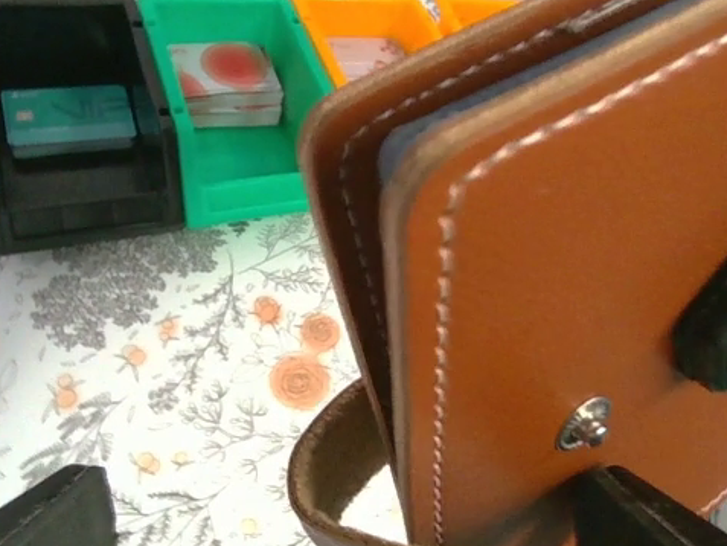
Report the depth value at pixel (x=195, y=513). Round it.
Roughly 37 centimeters.
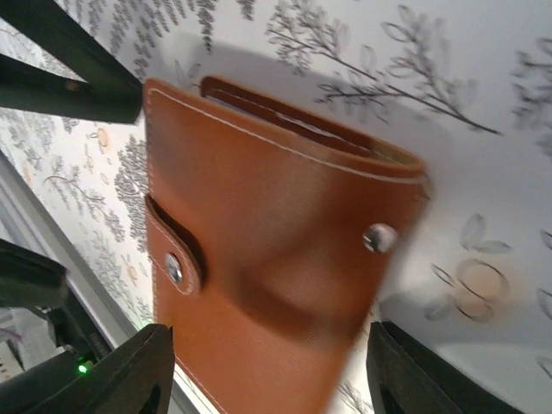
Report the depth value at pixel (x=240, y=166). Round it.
Roughly 9 centimeters.
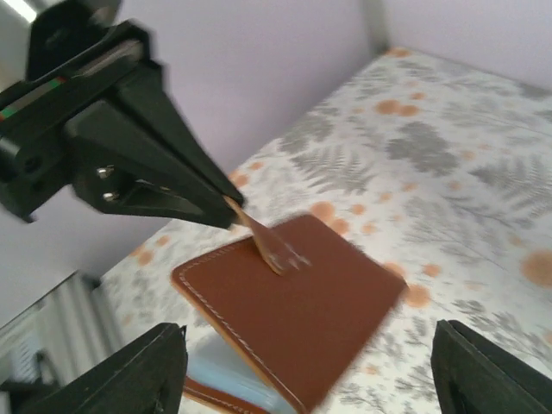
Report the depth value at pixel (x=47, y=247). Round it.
Roughly 62 centimeters.
